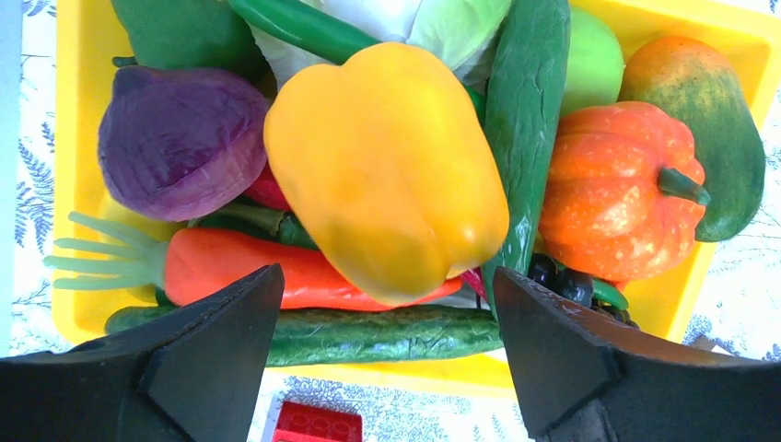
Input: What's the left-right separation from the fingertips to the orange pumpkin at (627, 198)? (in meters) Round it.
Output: About 0.09 m right, I think.
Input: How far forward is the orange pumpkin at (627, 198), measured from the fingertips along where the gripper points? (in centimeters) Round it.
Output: 2 cm or so.
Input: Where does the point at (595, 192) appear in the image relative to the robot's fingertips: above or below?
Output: The point at (595, 192) appears above the robot's fingertips in the image.
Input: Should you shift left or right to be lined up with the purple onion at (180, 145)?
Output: Looks like left.
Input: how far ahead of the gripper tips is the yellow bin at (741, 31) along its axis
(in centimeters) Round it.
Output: It's 13 cm.
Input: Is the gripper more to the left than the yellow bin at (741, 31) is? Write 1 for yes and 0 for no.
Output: 1
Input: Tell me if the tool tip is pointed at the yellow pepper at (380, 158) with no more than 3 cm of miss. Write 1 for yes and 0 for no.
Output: 0
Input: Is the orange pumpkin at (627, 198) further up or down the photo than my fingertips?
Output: In the photo, the orange pumpkin at (627, 198) appears further up.
